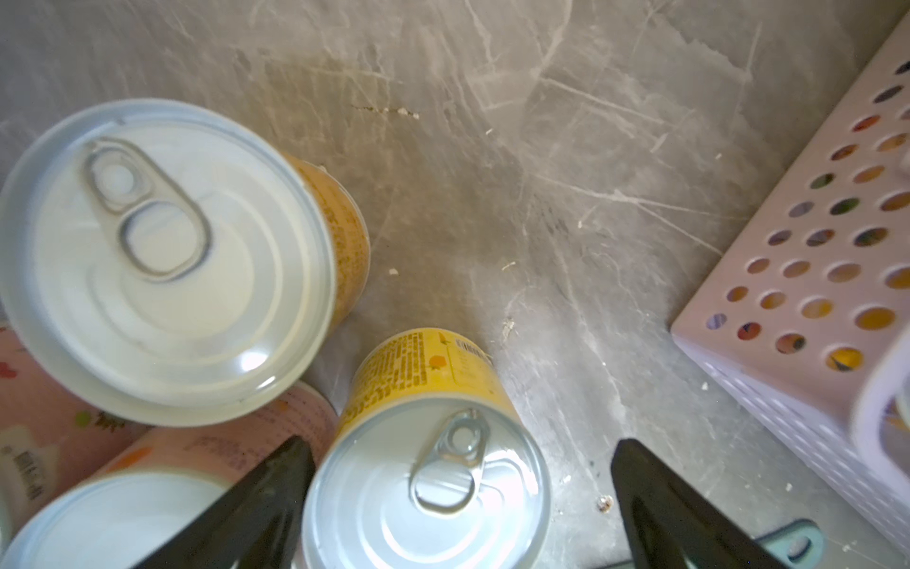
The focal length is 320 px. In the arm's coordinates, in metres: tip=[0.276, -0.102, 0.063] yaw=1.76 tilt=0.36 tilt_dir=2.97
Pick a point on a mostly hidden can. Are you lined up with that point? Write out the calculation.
Mostly hidden can: pixel (431, 487)
Going straight down, the gripper lands at: (457, 455)
Error right in the image ≈ -0.008 m
Error up in the image ≈ -0.009 m
Image right, in the arm's axes = (cos(yaw), sin(yaw)) = (cos(1.76), sin(1.76)) = (-0.188, 0.982)
Image up, in the arm's axes = (-sin(yaw), cos(yaw)) = (-0.982, -0.188)
Move = error right * image right + error up * image up = -0.008 * (-0.188, 0.982) + (-0.009) * (-0.982, -0.188) = (0.010, -0.006) m
New position = tip + move = (0.276, -0.102) + (0.010, -0.006) = (0.286, -0.108) m
Distance to move = sqrt(0.010^2 + (-0.006)^2) = 0.012 m
Lined up (within 0.02 m)? 0.012 < 0.02, so yes
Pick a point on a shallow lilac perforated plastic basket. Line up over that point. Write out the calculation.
Shallow lilac perforated plastic basket: pixel (794, 323)
Going straight down, the gripper lands at: (457, 455)
Error right in the image ≈ 0.124 m
Error up in the image ≈ 0.031 m
Image right, in the arm's axes = (cos(yaw), sin(yaw)) = (cos(1.76), sin(1.76)) = (-0.188, 0.982)
Image up, in the arm's axes = (-sin(yaw), cos(yaw)) = (-0.982, -0.188)
Move = error right * image right + error up * image up = 0.124 * (-0.188, 0.982) + 0.031 * (-0.982, -0.188) = (-0.054, 0.116) m
New position = tip + move = (0.276, -0.102) + (-0.054, 0.116) = (0.222, 0.014) m
Distance to move = sqrt((-0.054)^2 + 0.116^2) = 0.128 m
Lined up before moving (within 0.02 m)? 0.128 >= 0.02, so no
